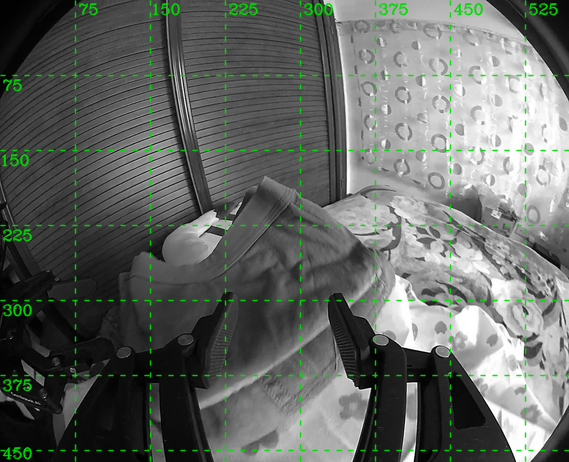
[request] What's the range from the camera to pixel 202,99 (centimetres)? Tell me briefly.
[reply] About 59.8 centimetres from the camera.
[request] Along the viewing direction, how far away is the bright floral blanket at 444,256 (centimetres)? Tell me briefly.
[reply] It's 66.9 centimetres away.
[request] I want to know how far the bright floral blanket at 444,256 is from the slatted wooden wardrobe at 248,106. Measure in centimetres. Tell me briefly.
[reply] About 91.5 centimetres apart.
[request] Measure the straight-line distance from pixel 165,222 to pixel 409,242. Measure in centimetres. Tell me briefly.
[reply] About 88.8 centimetres apart.
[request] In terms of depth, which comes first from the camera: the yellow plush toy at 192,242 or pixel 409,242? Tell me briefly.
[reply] Pretty sure it's the yellow plush toy at 192,242.
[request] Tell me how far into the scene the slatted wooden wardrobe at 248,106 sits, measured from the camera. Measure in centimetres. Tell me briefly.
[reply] About 71.6 centimetres from the camera.
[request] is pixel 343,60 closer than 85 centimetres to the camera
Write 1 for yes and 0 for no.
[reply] 0
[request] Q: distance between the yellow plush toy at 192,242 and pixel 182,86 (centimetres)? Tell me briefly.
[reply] About 50.6 centimetres, straight-line.
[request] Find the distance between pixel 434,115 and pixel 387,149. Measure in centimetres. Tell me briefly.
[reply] It's about 55.5 centimetres.
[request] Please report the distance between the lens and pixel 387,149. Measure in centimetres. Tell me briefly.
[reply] About 164.0 centimetres.
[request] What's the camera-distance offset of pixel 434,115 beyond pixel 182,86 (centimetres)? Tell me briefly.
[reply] Something like 62.3 centimetres.
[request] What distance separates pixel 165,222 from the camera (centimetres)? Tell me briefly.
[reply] Roughly 70.6 centimetres.
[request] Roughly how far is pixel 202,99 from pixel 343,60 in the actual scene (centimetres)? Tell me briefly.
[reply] The distance is about 168.4 centimetres.
